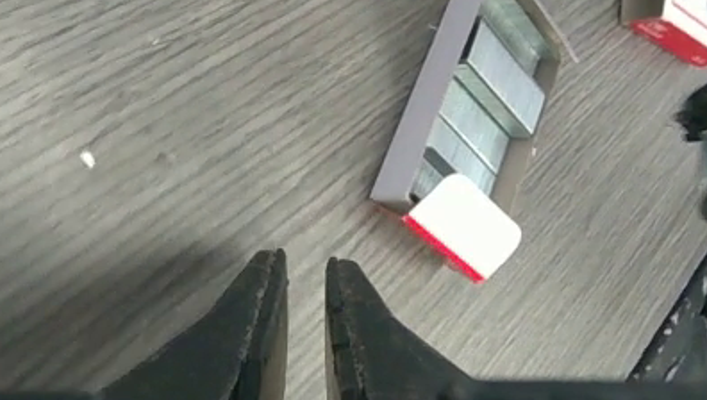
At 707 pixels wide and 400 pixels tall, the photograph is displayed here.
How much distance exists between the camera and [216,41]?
14.8 centimetres

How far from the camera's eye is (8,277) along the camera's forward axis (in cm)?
12.0

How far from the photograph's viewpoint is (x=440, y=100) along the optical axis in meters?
0.182

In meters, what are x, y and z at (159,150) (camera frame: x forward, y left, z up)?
(0.140, 0.036, 0.009)

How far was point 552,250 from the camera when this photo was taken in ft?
0.812

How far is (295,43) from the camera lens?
162mm

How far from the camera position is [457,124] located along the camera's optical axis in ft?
0.612

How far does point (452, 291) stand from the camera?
209 millimetres

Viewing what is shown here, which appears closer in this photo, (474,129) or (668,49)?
(474,129)

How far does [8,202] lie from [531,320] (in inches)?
6.54

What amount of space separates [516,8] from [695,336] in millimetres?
205

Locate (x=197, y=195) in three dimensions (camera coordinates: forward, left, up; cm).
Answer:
(14.6, 3.0, 0.1)

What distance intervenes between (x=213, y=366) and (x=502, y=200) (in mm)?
135

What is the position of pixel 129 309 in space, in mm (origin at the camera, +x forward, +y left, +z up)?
(137, 40, -20)

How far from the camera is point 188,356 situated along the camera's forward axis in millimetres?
93

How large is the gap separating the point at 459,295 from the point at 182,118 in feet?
0.327

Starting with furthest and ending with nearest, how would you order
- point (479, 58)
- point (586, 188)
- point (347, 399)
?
point (586, 188), point (479, 58), point (347, 399)

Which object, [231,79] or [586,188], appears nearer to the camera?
[231,79]

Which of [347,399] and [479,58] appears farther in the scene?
[479,58]

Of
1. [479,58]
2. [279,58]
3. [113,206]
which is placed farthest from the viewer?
[479,58]

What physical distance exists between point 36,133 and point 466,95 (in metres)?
0.104

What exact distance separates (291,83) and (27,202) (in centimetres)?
6.2

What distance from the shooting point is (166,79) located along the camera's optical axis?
140 mm
